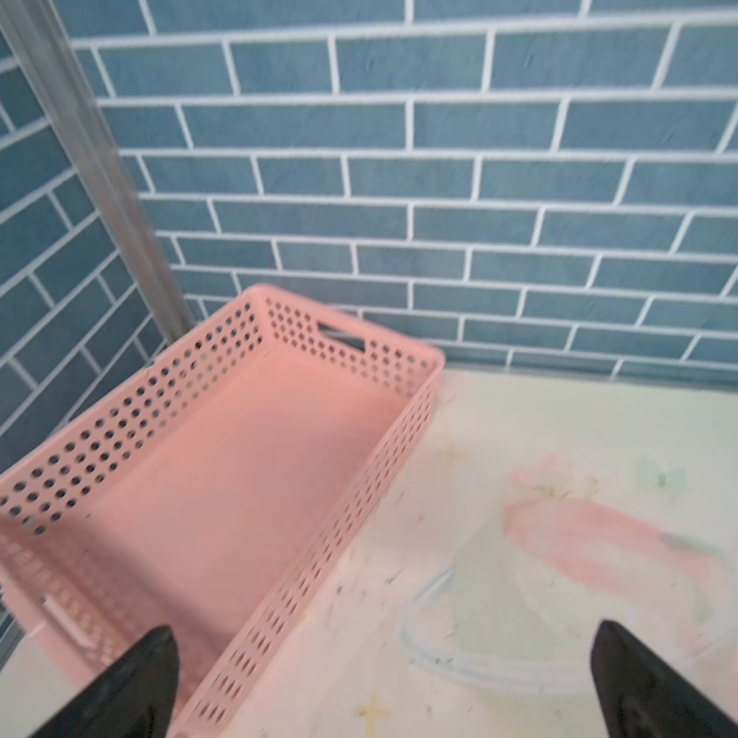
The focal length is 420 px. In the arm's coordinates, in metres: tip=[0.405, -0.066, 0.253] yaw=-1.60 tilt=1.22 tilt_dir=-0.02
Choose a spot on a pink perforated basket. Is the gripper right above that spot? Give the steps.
Pink perforated basket: at (368, 490)
Going straight down, the gripper lands: below the picture
Gap right in the picture ≈ -0.015 m
Gap up in the picture ≈ 0.160 m
Picture right, in the arm's axes = (cos(yaw), sin(yaw)) = (cos(-1.60), sin(-1.60)) = (-0.029, -1.000)
Picture up, in the arm's axes = (-sin(yaw), cos(yaw)) = (1.000, -0.029)
Move = gap right · picture right + gap up · picture up = -0.015 · (-0.029, -1.000) + 0.160 · (1.000, -0.029) = (0.160, 0.010) m
Target = tip + move = (0.405, -0.066) + (0.160, 0.010) = (0.565, -0.056) m
Distance to move = √(0.160² + 0.010²) = 0.160 m
Lined up (within 0.02 m)? 0.160 ≥ 0.02, so no
